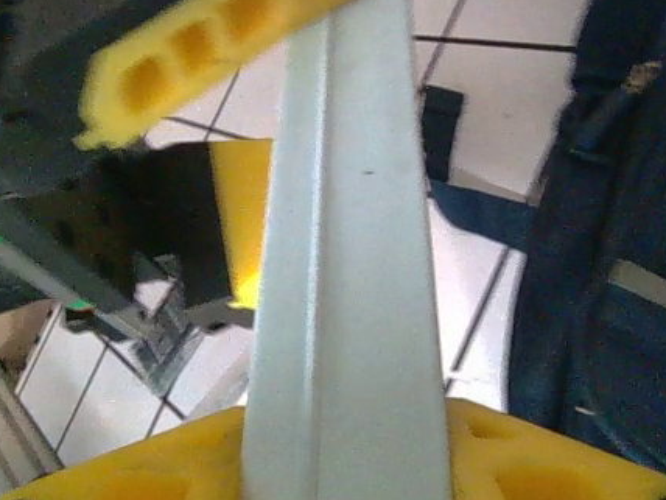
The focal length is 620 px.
Does the camera see the spot at (171, 352) from a shorter distance than the spot at (42, 170)?
Options: No | Yes
=> No
Estimate the camera's range to the spot at (416, 292).
Options: 3.3 in | 12.4 in | 6.4 in
=> 3.3 in
What's the depth of the spot at (466, 59) in this frame?
Options: 14.6 in | 55.1 in | 7.6 in | 28.4 in
=> 14.6 in
What distance separates the spot at (28, 401) from the camera?
Options: 44.5 in | 22.3 in
=> 22.3 in
Guess how far the spot at (452, 270) is from the lens.
Options: 13.2 in | 5.1 in | 21.1 in | 8.2 in
=> 13.2 in
depth of the spot at (145, 91)
Options: 2.1 in | 4.3 in | 1.5 in | 3.0 in
=> 4.3 in
How far are the spot at (416, 292) and the spot at (42, 170) from each other?
Options: 1.8 in | 2.7 in | 4.1 in
=> 2.7 in
